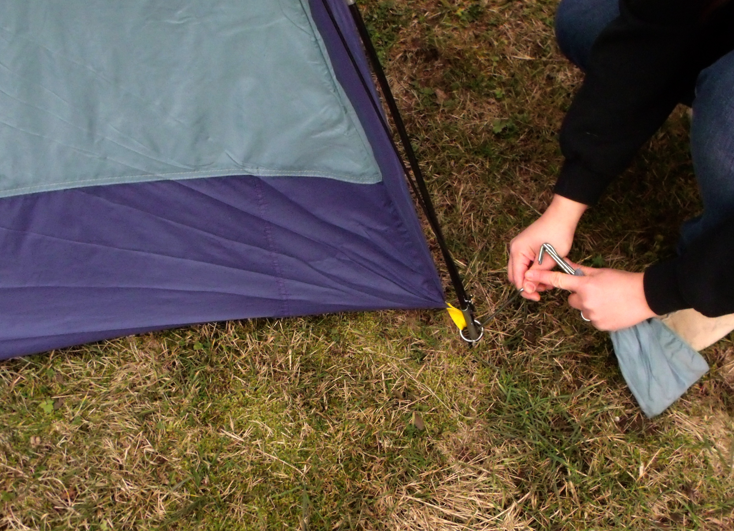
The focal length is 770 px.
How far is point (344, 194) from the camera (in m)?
0.978
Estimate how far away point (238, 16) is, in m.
0.895
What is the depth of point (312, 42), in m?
0.894
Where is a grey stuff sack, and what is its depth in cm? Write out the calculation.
Pixel: (656, 365)
Endpoints: (627, 328), (680, 397)
Size in the image = sqrt((680 - 627)^2 + (397 - 328)^2) = 87 px
True size: about 11.5 cm
Depth = focal length * true size / size in the image = 770 * 11.5 / 87 = 101.8 cm
